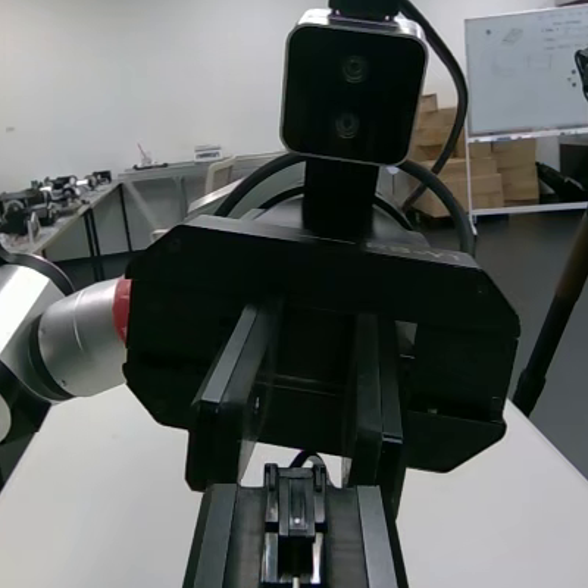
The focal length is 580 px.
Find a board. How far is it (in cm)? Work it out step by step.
Position in the image: (524, 71)
Opposite edges: (543, 8), (553, 129)
Size in pixels = sqrt((553 - 543)**2 + (129 - 8)**2) = 121 px
True size ~ 92.3 cm
Depth = focal length * true size / size in pixels = 580 * 92.3 / 121 = 442.4 cm
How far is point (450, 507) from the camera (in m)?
0.652
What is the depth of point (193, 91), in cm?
478.5
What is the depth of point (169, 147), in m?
4.785
